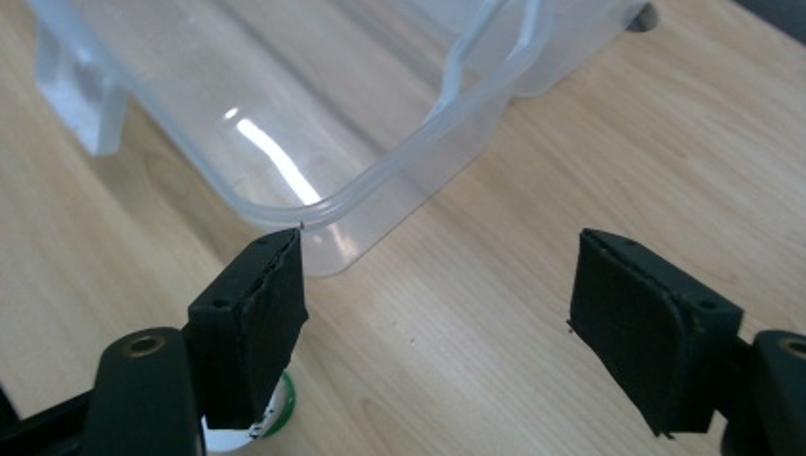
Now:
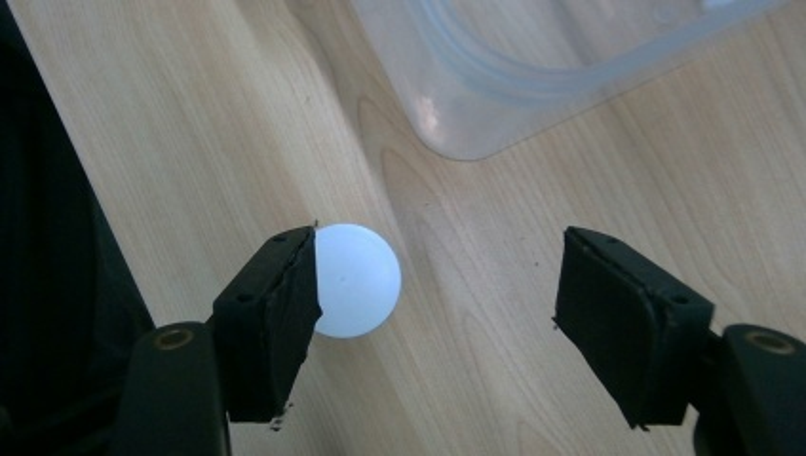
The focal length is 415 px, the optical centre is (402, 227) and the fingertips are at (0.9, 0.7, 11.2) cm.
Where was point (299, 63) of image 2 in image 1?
[182, 241]
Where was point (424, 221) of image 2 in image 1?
[311, 334]
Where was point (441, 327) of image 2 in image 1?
[347, 421]
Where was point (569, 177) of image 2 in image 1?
[417, 263]
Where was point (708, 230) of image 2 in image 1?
[540, 271]
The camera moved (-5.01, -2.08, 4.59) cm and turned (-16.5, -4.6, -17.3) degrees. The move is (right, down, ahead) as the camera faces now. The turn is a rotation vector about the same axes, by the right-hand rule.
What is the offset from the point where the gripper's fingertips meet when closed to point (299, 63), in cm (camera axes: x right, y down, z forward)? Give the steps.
Same point in image 1: (182, 241)
Lens distortion: small
Corrected for the turn = (182, 241) rotated by (16.5, 4.6, 17.3) degrees = (236, 59)
Disparity in x = 236 - 299 = -63 px
Pixels from centre = 236 - 402 = -166 px
Depth = (focal length · move right - pixels from centre · move ahead) / disparity = (415 · (-5.01) - (-166) · 4.59) / (-63) = (-2079.15 - (-761.94)) / (-63) = -1317.21 / (-63) = 20.9 cm
Right of the camera = (x - centre x) · depth / focal length = (299 - 402) · 20.9 / 415 = -5.2 cm
Down from the camera = (y - centre y) · depth / focal length = (63 - 227) · 20.9 / 415 = -8.3 cm
Offset = (right, down, depth) - fingertips = (-5.2, -8.3, 20.9) - (0.9, 0.7, 11.2) = (-6.1, -9.0, 9.7) cm
Would closing now pinch that exact spot? no
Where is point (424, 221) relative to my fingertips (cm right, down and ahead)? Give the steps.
Same point in image 1: (311, 334)
Lens distortion: small
Corrected for the turn = (311, 334) rotated by (16.5, 4.6, 17.3) degrees = (338, 188)
Disparity in x = 338 - 424 = -86 px
Pixels from centre = 338 - 402 = -64 px
Depth = (focal length · move right - pixels from centre · move ahead) / disparity = (415 · (-5.01) - (-64) · 4.59) / (-86) = (-2079.15 - (-293.76)) / (-86) = -1785.39 / (-86) = 20.8 cm
Right of the camera = (x - centre x) · depth / focal length = (424 - 402) · 20.8 / 415 = 1.1 cm
Down from the camera = (y - centre y) · depth / focal length = (221 - 227) · 20.8 / 415 = -0.3 cm
Offset = (right, down, depth) - fingertips = (1.1, -0.3, 20.8) - (0.9, 0.7, 11.2) = (0.2, -1.0, 9.6) cm
Would closing now pinch that exact spot? no
